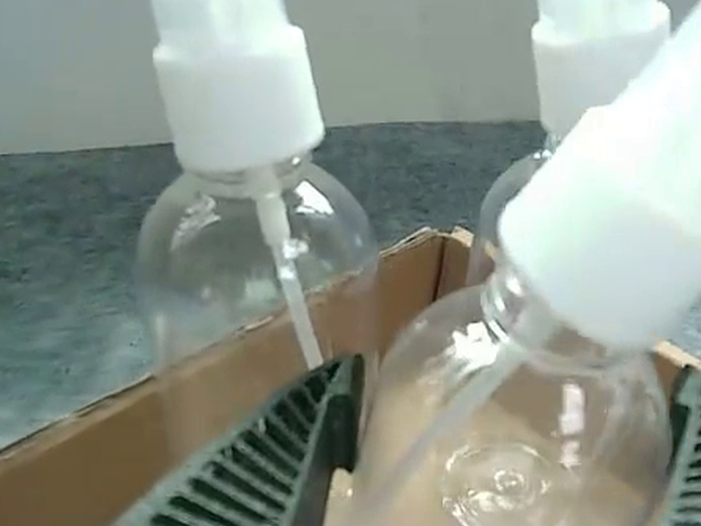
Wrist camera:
(1) How far is the point at (192, 487) from where the picture was taken?
(1) 4 inches
(2) 1 inch
(3) 2 inches
Solution: (1)
(2) Depth estimate for the point at (63, 147), please.
(1) 13 inches
(2) 26 inches
Solution: (1)
(3) Estimate depth: the point at (640, 44).
(1) 4 inches
(2) 13 inches
(3) 7 inches
Solution: (1)
